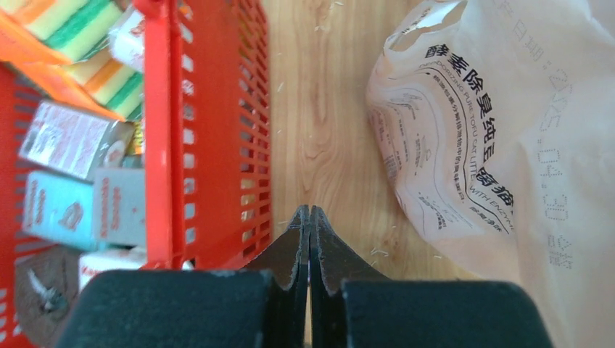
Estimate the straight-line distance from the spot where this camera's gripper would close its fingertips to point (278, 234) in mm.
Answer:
243

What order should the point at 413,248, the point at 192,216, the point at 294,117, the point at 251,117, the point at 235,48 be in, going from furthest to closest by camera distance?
the point at 294,117 → the point at 413,248 → the point at 251,117 → the point at 235,48 → the point at 192,216

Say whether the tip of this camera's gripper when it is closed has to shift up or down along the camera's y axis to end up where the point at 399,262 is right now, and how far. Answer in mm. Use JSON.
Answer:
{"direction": "down", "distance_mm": 79}

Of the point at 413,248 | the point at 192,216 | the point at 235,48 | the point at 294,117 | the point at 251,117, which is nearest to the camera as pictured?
the point at 192,216

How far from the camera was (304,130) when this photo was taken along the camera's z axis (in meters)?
0.379

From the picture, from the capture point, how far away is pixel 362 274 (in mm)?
78

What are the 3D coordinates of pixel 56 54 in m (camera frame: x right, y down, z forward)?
(-0.214, -0.102, 0.257)

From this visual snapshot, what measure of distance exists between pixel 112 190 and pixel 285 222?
184mm

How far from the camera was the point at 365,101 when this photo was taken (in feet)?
1.188

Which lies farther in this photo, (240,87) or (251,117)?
(251,117)

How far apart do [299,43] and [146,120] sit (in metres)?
0.275

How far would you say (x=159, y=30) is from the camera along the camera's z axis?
0.153 meters

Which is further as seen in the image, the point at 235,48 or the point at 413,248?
the point at 413,248

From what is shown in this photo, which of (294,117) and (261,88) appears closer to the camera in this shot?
(261,88)

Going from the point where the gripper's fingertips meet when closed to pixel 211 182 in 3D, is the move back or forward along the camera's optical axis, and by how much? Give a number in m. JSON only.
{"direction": "forward", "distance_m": 0.068}

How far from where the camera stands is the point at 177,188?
0.527ft

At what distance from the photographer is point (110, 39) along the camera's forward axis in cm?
25.1

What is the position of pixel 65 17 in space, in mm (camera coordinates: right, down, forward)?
(-205, -132, 256)

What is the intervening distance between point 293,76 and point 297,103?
34 millimetres

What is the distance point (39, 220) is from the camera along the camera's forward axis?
33.0 cm

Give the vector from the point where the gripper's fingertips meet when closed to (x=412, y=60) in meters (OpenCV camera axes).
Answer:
(0.055, -0.081, 0.019)

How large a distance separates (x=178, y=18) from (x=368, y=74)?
0.243 meters

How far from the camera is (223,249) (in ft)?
0.768

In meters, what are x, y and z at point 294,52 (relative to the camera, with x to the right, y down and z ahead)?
(-0.023, -0.153, 0.384)

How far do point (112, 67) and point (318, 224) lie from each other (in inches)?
11.29

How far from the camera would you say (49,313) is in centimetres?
30.9

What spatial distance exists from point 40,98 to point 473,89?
1.473 ft
